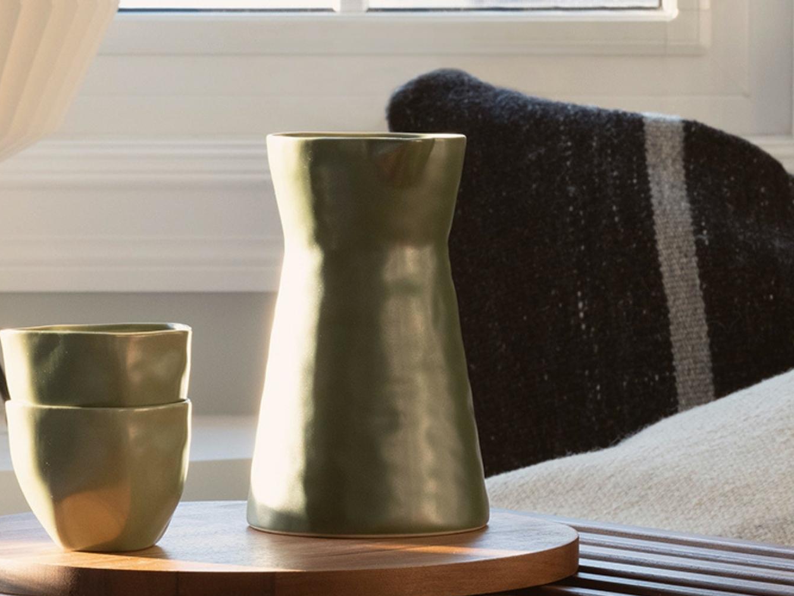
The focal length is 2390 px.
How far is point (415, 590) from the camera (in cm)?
113.3
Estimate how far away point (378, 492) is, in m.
1.221
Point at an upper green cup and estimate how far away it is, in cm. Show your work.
Location: (97, 363)
Opposite edges: (5, 363), (188, 363)
Apparent size = 188 - 5 = 183 px
Actual size ≈ 9.1 cm
Distance from the camera = focal length × actual size / apparent size = 2390 × 9.1 / 183 = 118.8 cm
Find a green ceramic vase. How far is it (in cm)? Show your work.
Location: (365, 344)
Opposite edges: (365, 133), (369, 534)
Apparent size = √((369 - 365)² + (534 - 133)²) = 401 px
Actual size ≈ 20.7 cm
Distance from the camera = focal length × actual size / apparent size = 2390 × 20.7 / 401 = 123.4 cm
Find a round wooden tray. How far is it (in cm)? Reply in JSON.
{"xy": [255, 564], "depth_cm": 113.9}
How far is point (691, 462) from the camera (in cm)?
169.4
